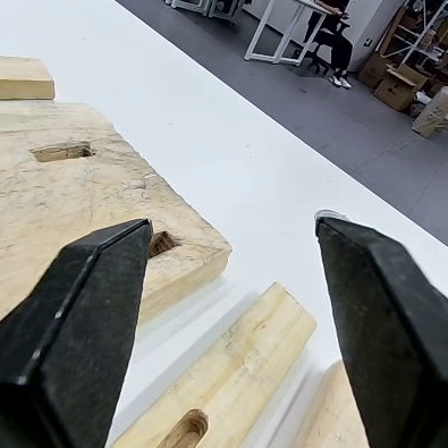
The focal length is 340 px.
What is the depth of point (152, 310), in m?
0.179
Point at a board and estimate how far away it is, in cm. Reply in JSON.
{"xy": [203, 417], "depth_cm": 14.0}
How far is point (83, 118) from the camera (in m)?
0.263
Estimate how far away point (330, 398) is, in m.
0.170
